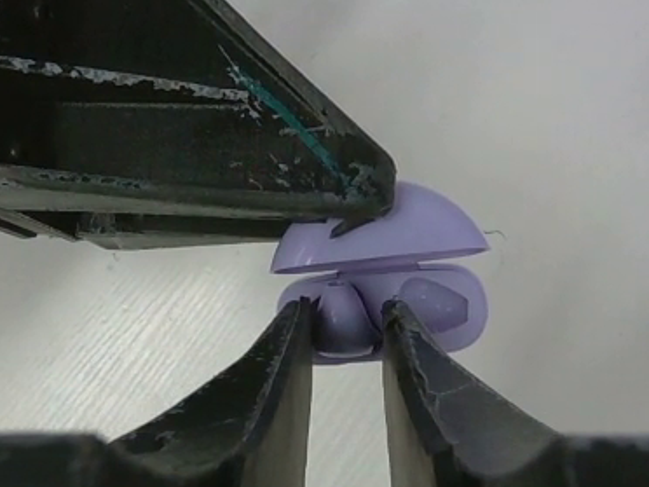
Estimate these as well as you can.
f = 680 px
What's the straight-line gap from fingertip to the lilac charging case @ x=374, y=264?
0.014 metres
